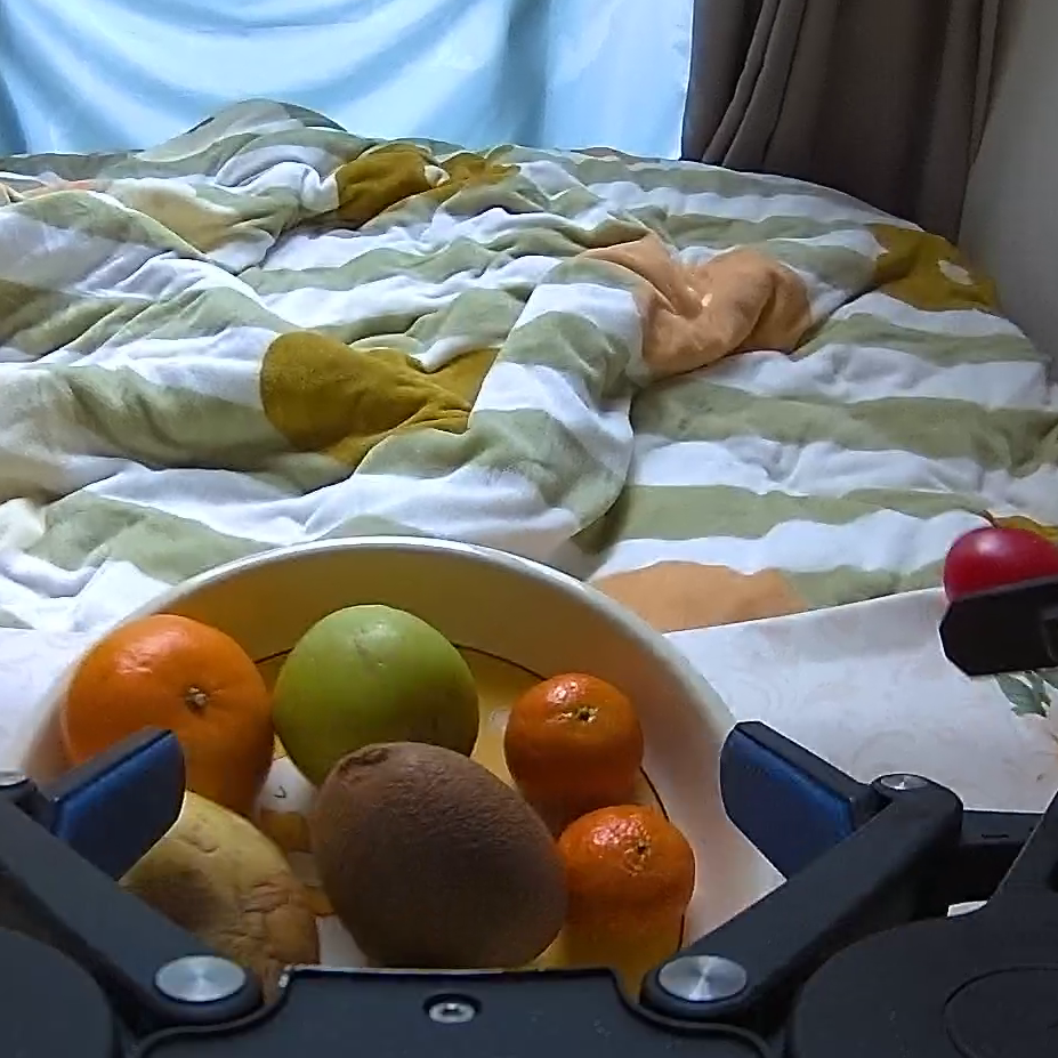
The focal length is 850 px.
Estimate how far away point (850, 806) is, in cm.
9.8
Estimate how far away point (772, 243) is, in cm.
81.1
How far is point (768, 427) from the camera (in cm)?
66.5
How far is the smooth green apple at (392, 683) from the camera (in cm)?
21.4
